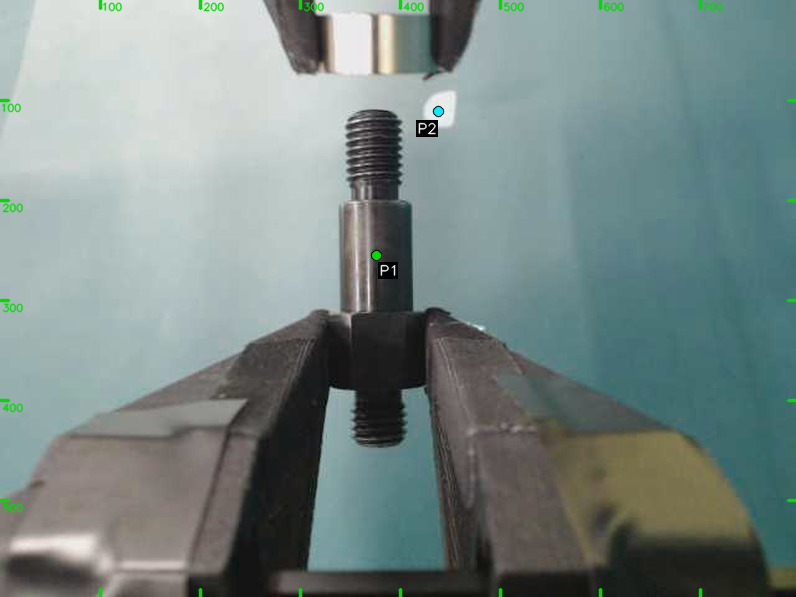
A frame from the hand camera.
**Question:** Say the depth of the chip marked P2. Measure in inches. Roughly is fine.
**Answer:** ~12 in

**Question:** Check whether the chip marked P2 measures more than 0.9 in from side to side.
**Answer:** No

